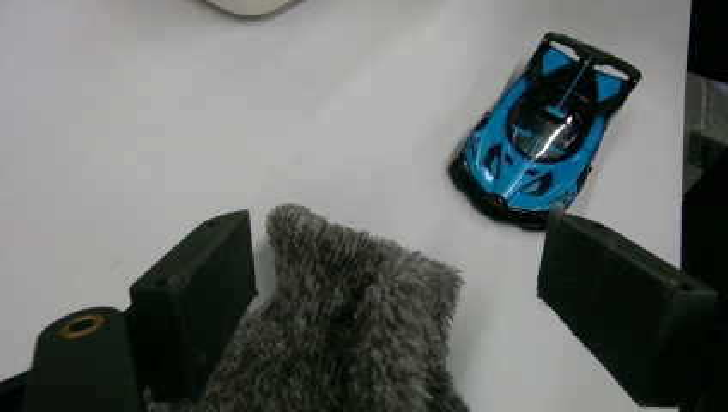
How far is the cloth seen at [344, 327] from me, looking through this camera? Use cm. 13.1 centimetres
